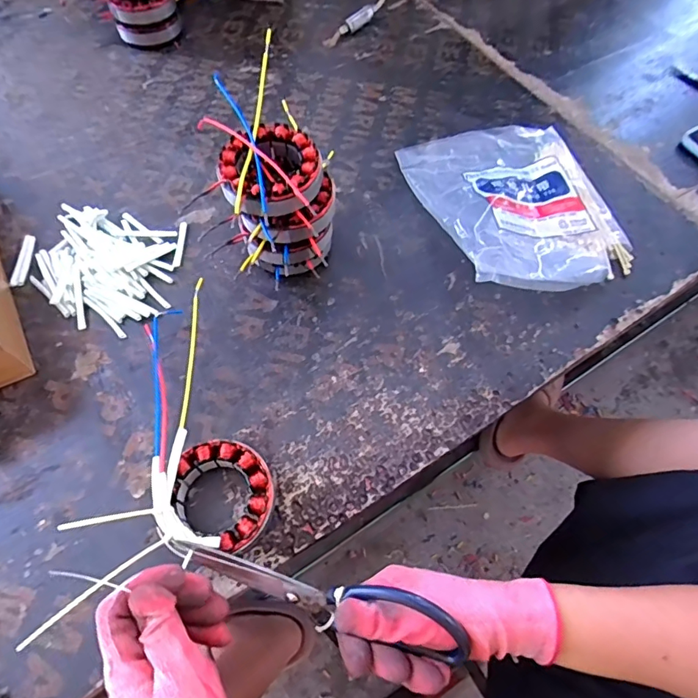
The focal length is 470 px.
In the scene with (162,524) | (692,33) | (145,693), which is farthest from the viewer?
(692,33)

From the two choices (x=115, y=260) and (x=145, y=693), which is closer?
(x=145, y=693)

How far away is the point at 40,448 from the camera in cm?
40.1

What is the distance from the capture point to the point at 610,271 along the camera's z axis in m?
0.479

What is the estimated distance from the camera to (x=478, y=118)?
0.609 m

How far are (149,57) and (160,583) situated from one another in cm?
68.8

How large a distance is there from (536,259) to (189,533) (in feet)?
1.277

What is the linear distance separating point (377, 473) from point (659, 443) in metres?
0.319

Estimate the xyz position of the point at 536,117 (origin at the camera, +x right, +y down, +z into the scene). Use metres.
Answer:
(0.247, -0.305, 0.605)

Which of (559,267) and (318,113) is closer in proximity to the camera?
(559,267)

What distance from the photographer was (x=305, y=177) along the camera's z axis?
0.389m

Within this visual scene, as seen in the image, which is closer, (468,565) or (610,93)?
(610,93)

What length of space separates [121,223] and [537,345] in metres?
0.458

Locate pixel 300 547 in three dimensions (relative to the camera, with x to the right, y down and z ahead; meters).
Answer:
(-0.038, 0.156, 0.371)

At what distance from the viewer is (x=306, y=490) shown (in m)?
0.390

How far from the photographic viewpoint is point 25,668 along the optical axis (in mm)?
329

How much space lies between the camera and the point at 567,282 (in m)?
0.456

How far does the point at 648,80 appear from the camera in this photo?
2.130ft

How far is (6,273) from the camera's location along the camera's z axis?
0.476 meters

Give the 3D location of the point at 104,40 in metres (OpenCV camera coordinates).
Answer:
(-0.357, -0.451, 0.678)

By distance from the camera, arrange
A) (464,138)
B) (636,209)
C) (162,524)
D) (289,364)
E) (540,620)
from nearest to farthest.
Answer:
(540,620)
(162,524)
(289,364)
(636,209)
(464,138)

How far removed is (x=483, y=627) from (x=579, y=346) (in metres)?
0.272

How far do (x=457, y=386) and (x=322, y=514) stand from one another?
0.166 m
